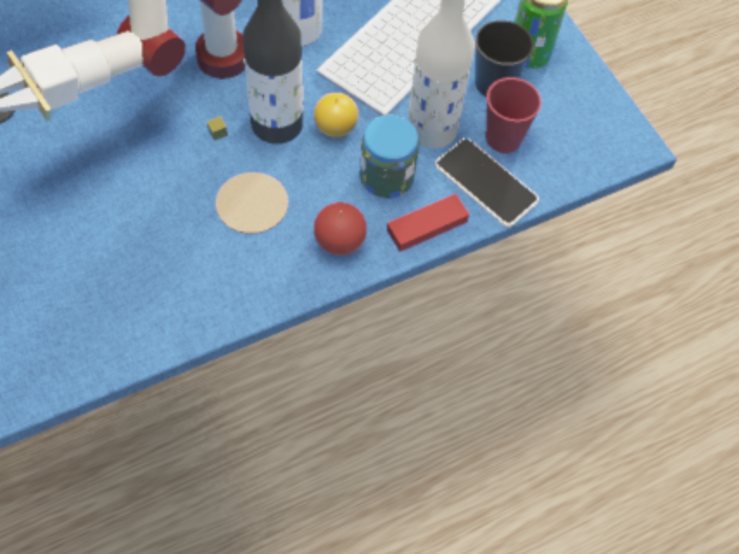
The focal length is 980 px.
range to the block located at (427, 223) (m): 1.34
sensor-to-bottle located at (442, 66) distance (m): 1.27
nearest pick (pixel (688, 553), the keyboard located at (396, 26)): keyboard located at (396, 26)
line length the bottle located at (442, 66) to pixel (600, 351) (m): 1.17
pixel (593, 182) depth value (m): 1.41
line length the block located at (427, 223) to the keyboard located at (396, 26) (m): 0.36
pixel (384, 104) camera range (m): 1.44
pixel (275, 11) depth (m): 1.21
